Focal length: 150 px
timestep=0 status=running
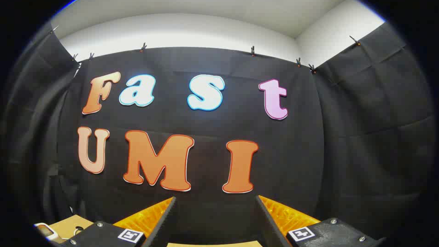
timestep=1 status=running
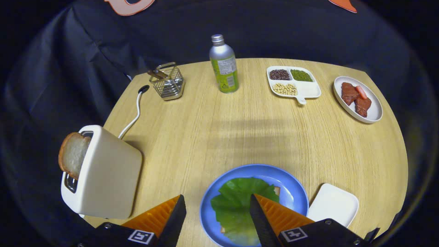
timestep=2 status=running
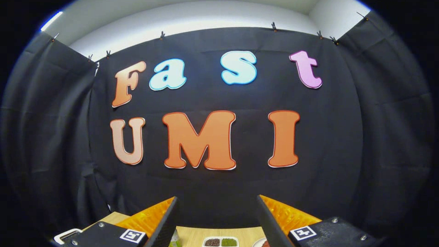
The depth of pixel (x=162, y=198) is 742 mm.
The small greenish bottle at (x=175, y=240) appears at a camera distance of 406 mm.
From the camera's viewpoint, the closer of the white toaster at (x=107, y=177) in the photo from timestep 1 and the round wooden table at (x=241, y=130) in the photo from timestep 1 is the white toaster.
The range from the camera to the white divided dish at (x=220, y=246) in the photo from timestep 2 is 428 mm.
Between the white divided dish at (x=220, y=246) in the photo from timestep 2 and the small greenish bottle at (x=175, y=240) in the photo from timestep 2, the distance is 195 mm.
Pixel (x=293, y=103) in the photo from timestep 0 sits 770 mm from the camera.
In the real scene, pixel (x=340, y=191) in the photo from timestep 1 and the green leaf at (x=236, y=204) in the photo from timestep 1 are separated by 234 mm, point to point.
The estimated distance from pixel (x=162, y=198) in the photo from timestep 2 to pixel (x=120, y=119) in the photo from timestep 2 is 617 mm.
